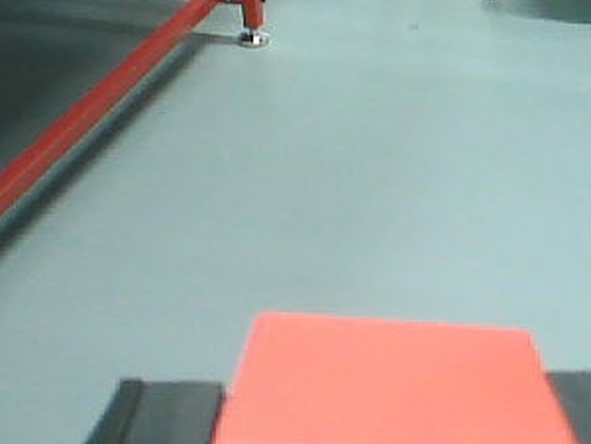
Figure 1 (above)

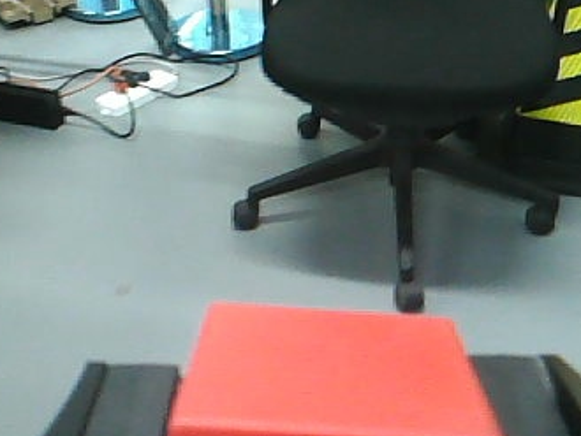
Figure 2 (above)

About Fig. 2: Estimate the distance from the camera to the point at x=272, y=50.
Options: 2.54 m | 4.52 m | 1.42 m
1.42 m
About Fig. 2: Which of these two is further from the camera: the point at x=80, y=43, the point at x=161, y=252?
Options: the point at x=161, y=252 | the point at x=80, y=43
the point at x=80, y=43
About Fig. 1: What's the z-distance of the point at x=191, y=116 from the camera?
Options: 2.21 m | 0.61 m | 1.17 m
2.21 m
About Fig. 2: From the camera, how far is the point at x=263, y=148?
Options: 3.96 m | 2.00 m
2.00 m
